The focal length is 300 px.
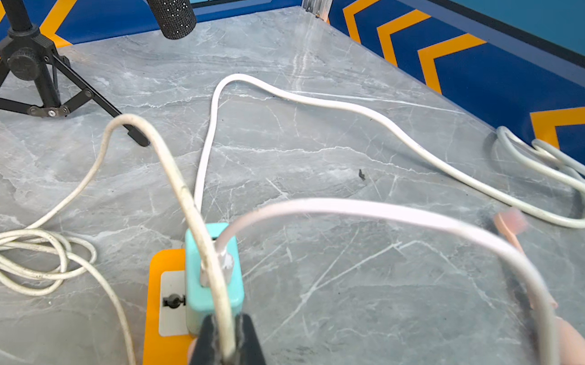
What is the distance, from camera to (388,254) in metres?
0.265

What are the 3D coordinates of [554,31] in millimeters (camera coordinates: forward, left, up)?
(404, -288, 161)

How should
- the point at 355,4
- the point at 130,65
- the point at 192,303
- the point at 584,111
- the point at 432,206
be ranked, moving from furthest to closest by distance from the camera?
1. the point at 355,4
2. the point at 584,111
3. the point at 130,65
4. the point at 432,206
5. the point at 192,303

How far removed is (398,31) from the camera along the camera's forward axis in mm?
533

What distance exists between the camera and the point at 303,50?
0.455m

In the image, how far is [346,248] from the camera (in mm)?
258

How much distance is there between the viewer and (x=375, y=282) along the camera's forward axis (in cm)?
24.7

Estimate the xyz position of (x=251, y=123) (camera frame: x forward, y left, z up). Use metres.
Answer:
(0.328, 0.047, 0.061)

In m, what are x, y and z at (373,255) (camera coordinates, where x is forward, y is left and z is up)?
(0.262, -0.060, -0.052)

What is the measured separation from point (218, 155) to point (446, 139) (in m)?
0.256

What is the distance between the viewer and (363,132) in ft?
1.173

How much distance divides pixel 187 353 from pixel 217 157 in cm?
17.1

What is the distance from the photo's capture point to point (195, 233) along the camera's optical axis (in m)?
0.080

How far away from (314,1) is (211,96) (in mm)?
374

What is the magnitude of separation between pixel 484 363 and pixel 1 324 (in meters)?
0.304

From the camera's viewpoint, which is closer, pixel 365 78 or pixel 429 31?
pixel 365 78

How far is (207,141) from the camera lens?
0.289 m

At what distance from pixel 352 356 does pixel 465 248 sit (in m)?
0.137

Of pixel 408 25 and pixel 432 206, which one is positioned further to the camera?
pixel 408 25

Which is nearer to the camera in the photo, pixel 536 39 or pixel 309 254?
pixel 309 254

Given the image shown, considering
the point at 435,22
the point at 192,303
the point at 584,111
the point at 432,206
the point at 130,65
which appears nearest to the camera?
the point at 192,303

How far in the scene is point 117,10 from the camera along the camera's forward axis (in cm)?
38.9

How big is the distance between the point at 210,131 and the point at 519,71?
0.396m
